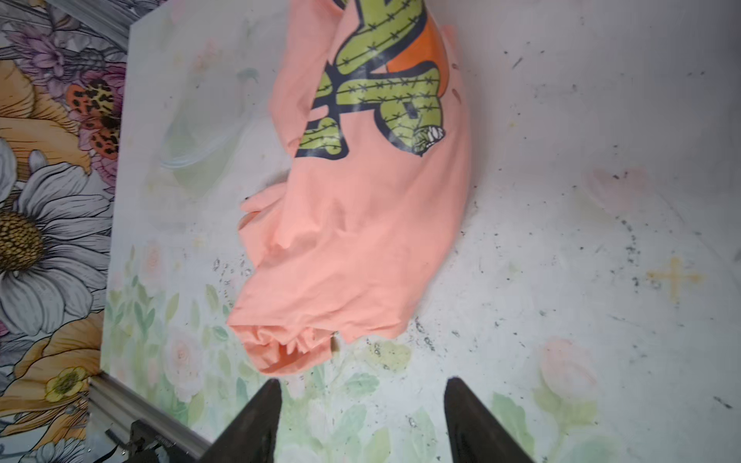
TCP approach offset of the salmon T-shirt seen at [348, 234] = 15.9 centimetres
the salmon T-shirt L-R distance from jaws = left: 1.2 centimetres
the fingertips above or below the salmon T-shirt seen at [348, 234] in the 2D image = below
